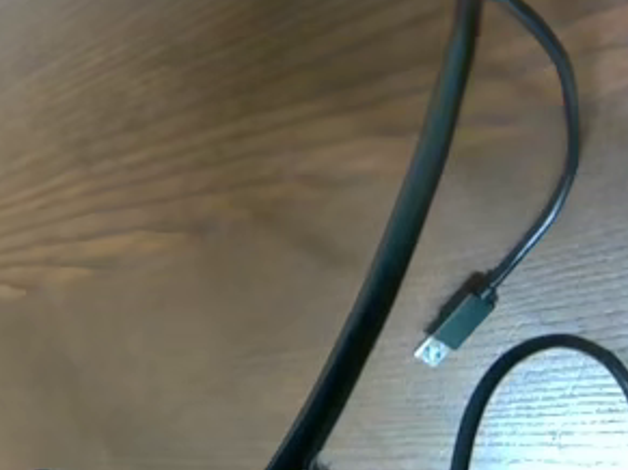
[request] What's the depth to pixel (268, 59)?
[reply] 0.370 m
[request] distance from camera to pixel (419, 117)?
[reply] 0.339 m
[request] In terms of distance from the camera, by what margin does pixel (195, 141) exceed pixel (519, 83)?
[reply] 0.078 m
[request] How far away does pixel (523, 160) sit from the point where this was shot?
[reply] 0.323 m
[request] In three-dimensional space, how far apart are pixel (268, 59) and pixel (519, 83)?
[reply] 0.121 m
[request] I need to know if pixel (506, 141) is closer than 0.2 m to the camera.
[reply] no
[request] Roughly how far is pixel (506, 141) from pixel (419, 117) in the actual scene?
[reply] 0.038 m
